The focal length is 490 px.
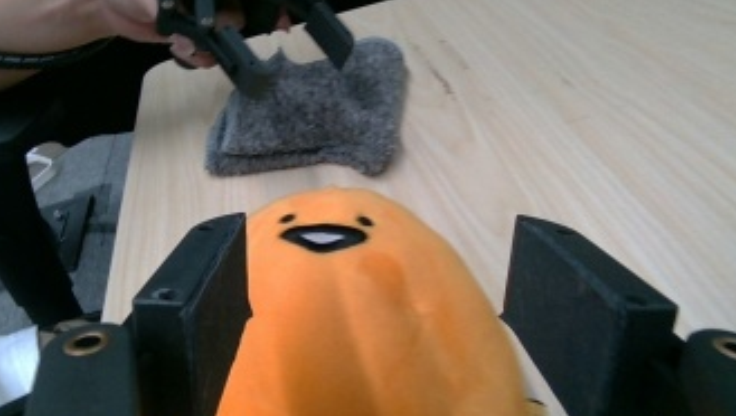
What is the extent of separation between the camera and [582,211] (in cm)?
28.5

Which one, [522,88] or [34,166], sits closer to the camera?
[522,88]

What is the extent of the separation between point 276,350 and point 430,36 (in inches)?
15.43

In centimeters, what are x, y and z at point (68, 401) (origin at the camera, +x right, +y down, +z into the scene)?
(-3.4, 2.2, 5.2)

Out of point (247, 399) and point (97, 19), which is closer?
point (247, 399)

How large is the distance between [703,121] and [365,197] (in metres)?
0.26

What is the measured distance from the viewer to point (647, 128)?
326 mm

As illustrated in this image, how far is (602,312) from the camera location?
0.246 feet

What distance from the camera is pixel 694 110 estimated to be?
33.3 centimetres

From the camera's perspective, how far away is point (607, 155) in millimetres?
314

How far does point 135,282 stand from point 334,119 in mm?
165

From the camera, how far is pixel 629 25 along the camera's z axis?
420 mm

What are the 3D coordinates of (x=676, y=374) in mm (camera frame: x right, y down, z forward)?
(42, 23, 70)

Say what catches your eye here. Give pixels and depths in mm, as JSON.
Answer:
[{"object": "plush", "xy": [361, 347], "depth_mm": 129}, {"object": "cloth", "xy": [314, 112], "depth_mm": 332}]

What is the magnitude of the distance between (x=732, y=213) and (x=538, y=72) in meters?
0.17

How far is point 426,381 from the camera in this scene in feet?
0.43

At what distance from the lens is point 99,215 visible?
4.428 ft

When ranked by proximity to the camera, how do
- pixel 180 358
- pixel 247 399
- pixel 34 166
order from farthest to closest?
pixel 34 166
pixel 247 399
pixel 180 358
